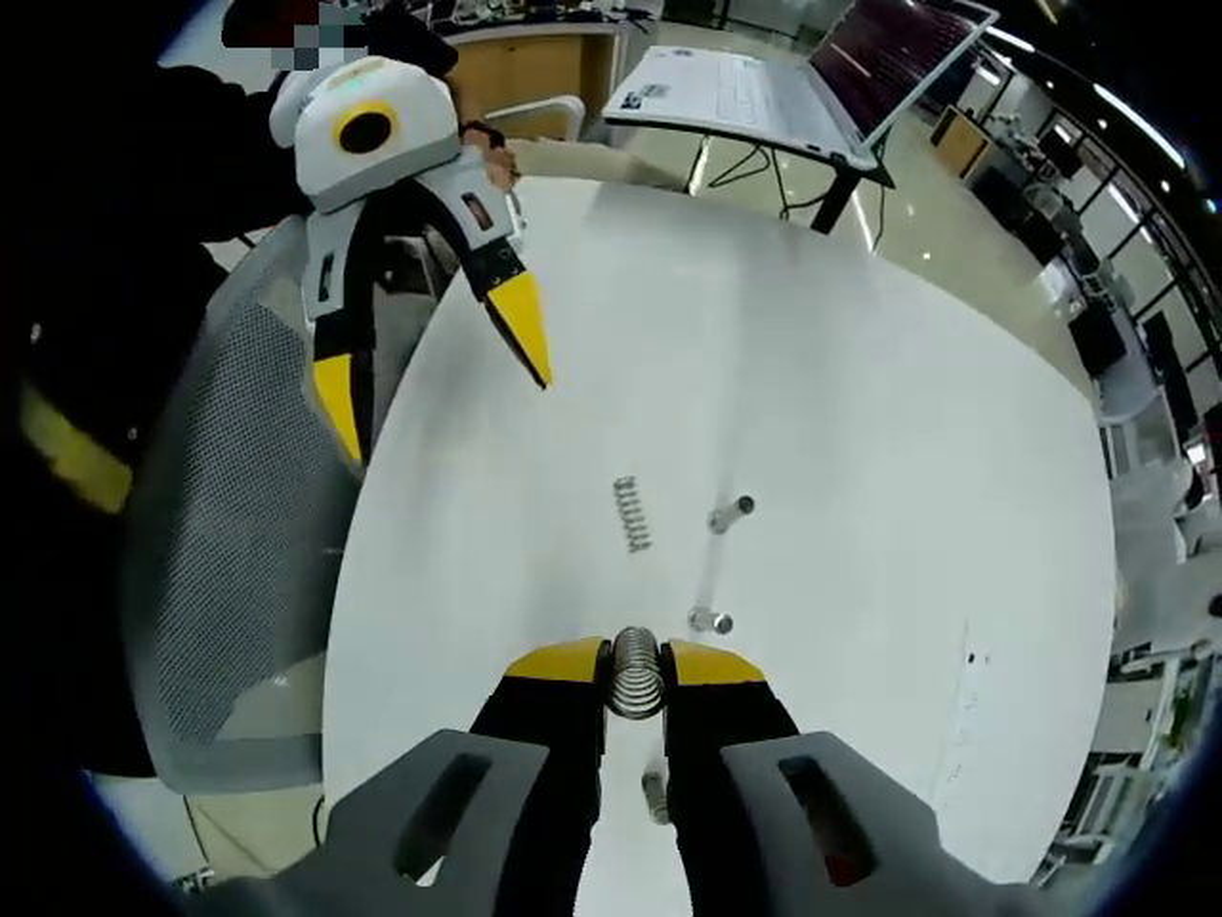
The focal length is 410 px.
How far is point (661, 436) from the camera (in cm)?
30.7
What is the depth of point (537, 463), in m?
0.293
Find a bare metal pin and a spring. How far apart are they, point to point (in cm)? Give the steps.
Bare metal pin: pixel (739, 507), depth ≈ 23.5 cm
Spring: pixel (631, 507), depth ≈ 28.7 cm
Difference across the image ≈ 6.5 cm
Depth difference = 28.7 - 23.5 = 5.2 cm
Straight-line distance = sqrt(difference across the image^2 + depth difference^2) = sqrt(6.5^2 + 5.2^2) = 8.3 cm
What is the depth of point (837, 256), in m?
0.402
